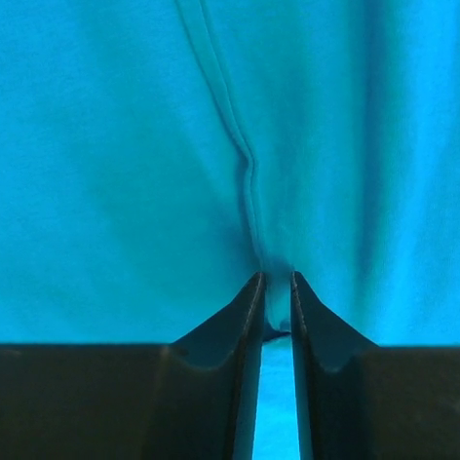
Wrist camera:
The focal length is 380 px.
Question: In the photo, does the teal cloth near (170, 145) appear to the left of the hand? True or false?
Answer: True.

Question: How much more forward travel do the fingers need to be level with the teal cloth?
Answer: Estimated 25mm.

